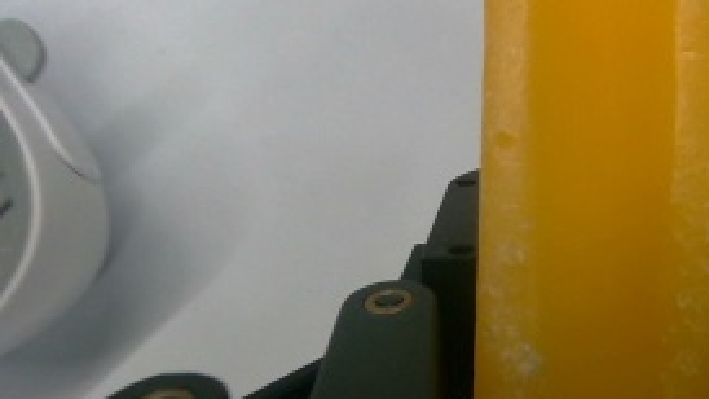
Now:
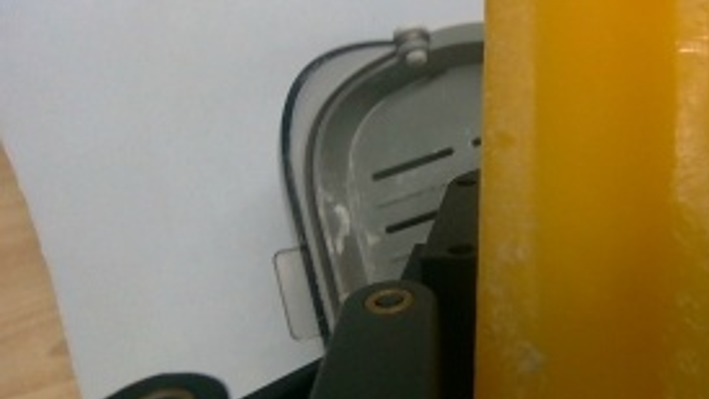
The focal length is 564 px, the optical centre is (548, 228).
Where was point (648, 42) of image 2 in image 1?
moved
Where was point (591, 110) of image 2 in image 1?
moved
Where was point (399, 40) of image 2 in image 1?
out of view
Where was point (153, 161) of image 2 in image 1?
out of view
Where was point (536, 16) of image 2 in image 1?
moved
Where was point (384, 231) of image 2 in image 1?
out of view
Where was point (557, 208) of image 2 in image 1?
moved
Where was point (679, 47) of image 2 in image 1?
moved
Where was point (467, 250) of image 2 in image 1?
on the gripper
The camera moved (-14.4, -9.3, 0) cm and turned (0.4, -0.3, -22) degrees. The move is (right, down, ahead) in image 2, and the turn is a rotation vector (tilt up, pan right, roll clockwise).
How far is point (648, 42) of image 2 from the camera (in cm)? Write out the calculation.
Match in image 1: it moved, so can't triangulate
Depth by eye ≈ 7.6 cm
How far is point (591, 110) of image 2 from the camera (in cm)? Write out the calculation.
Match in image 1: it moved, so can't triangulate
Depth by eye ≈ 7.5 cm
